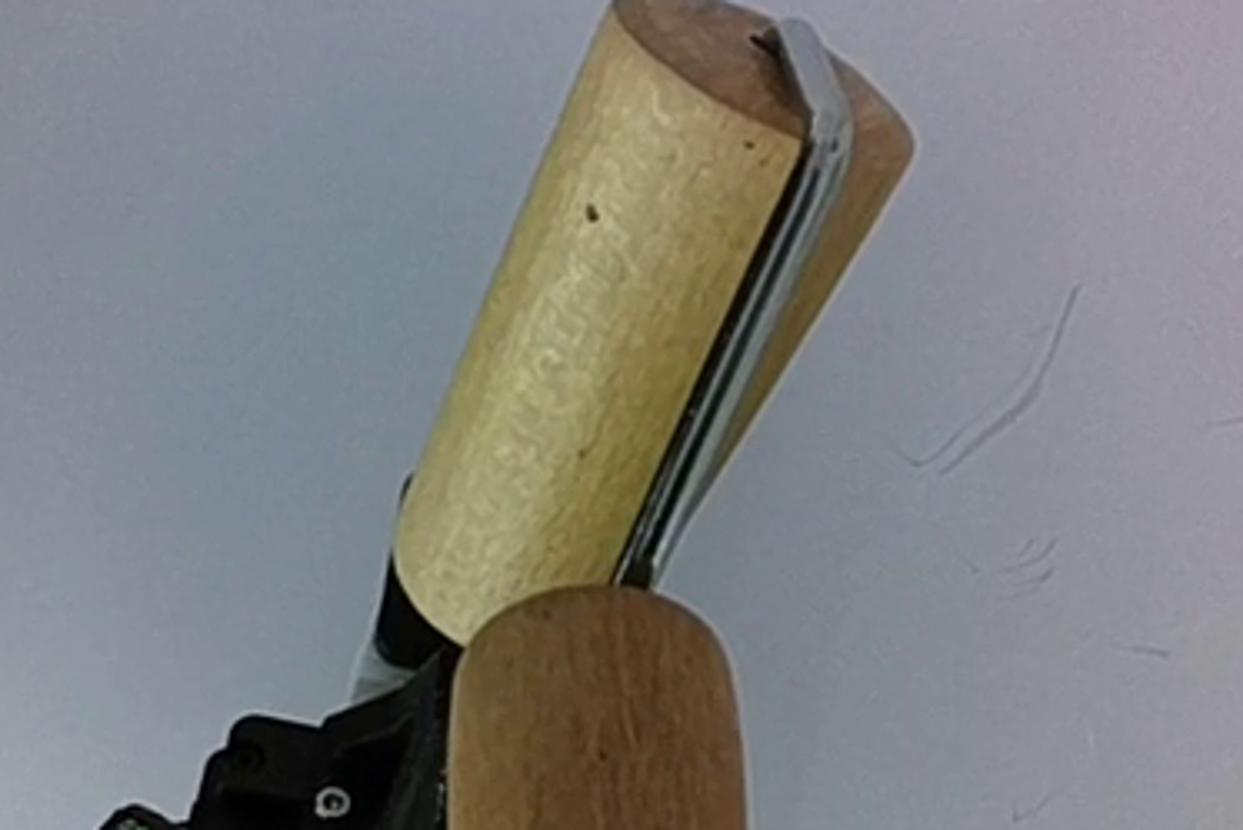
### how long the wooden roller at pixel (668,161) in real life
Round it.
9 cm

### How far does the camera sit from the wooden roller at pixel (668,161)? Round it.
13 cm

